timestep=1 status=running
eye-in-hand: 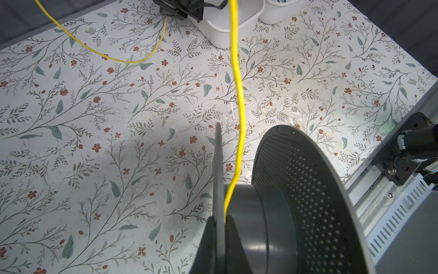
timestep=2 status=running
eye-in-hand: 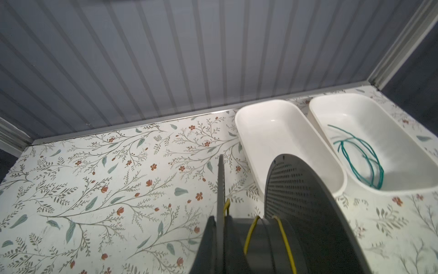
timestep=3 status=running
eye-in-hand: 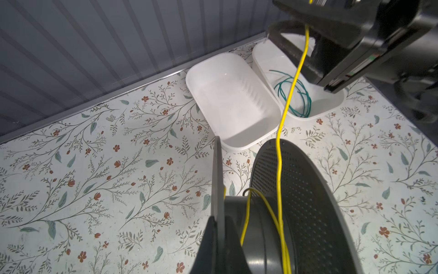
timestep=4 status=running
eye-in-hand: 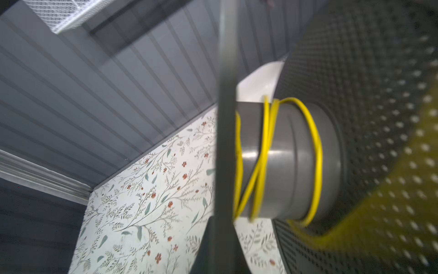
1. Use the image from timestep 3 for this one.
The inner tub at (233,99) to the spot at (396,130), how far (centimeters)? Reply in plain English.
Around 42.8 cm, point to point.
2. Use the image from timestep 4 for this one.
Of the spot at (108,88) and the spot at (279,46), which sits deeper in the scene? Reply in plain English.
The spot at (279,46) is the farther one.
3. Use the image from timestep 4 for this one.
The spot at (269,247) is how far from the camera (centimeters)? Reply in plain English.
That's 26.2 cm.
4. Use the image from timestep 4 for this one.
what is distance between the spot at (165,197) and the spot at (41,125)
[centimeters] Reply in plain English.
My estimate is 40.9 cm.
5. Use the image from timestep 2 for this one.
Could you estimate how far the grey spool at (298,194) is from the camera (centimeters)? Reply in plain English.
Around 11.3 cm.
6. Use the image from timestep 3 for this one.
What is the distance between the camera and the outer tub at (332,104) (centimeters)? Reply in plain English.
Roughly 38.3 cm from the viewpoint.
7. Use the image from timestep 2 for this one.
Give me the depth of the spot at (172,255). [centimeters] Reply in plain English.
Around 27.9 cm.
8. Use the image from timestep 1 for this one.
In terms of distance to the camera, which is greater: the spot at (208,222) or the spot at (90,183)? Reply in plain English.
That's the spot at (90,183).
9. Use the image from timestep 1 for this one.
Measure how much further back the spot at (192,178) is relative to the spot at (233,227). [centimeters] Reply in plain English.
Just about 23.4 cm.
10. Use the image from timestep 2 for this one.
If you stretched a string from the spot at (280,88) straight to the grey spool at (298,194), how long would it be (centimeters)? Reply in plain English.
Roughly 47.7 cm in a straight line.
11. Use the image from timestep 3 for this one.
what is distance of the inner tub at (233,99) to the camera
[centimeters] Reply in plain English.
It's roughly 43.1 cm from the lens.
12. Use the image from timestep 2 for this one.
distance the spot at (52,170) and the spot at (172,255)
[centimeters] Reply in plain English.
Around 39.2 cm, point to point.
